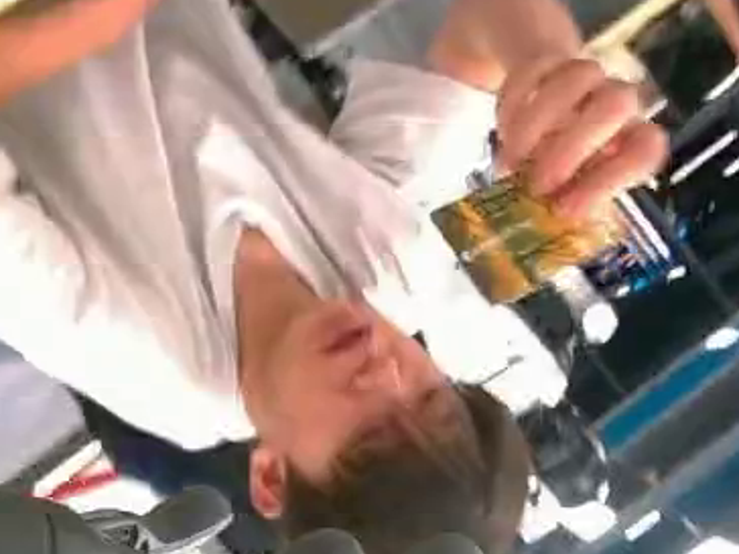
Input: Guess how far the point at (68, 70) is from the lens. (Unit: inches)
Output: 26.5 inches
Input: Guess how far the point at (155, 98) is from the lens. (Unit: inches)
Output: 27.5 inches
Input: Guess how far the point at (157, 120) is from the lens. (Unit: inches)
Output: 27.3 inches
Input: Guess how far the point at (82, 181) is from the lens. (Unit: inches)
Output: 26.1 inches
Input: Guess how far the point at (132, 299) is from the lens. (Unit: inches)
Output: 26.0 inches
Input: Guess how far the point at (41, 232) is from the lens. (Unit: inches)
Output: 24.7 inches
